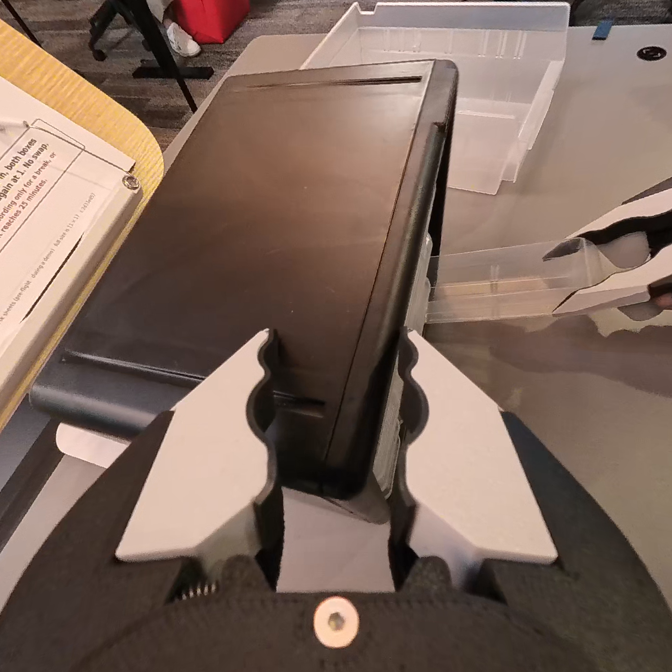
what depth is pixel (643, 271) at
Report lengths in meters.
0.263 m

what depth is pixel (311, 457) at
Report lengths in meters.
0.126 m

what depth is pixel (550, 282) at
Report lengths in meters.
0.337 m

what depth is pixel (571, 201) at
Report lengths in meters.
0.441 m

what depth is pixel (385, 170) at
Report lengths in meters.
0.195 m

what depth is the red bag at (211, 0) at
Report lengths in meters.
2.267 m

